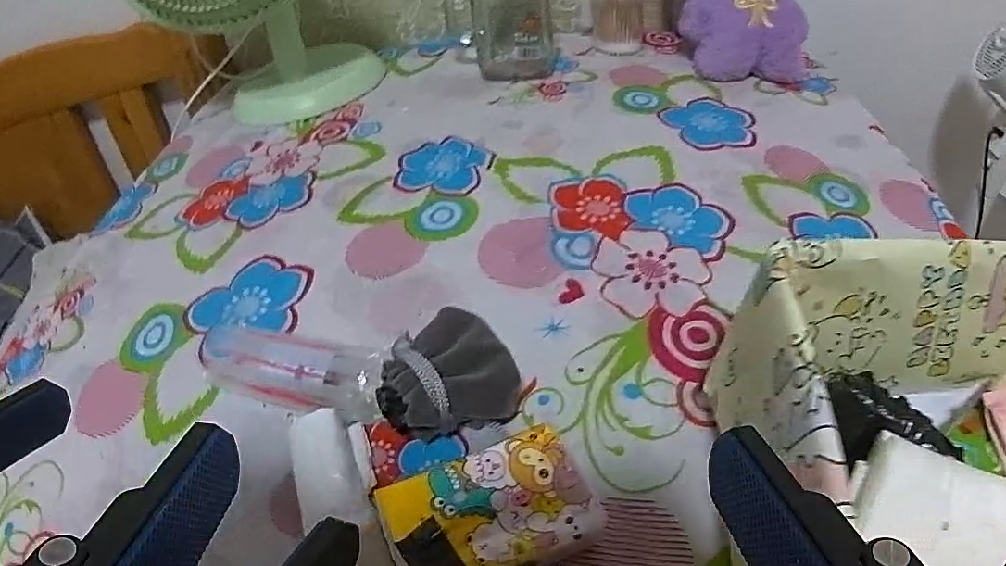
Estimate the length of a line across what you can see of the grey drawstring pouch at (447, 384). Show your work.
True span ≈ 4.9 cm
Endpoints: (433, 319), (457, 427)
Span in pixels = √((457 - 433)² + (427 - 319)²) = 111 px
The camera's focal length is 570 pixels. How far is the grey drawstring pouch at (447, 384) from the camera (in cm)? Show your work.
Distance = focal length · true span / span in pixels = 570 · 4.9 / 111 = 25.2 cm
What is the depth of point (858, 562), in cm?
6.2
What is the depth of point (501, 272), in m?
0.324
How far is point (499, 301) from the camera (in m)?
0.309
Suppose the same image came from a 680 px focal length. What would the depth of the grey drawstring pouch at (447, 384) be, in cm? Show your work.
Distance = focal length · true span / span in pixels = 680 · 4.9 / 111 = 30.0 cm
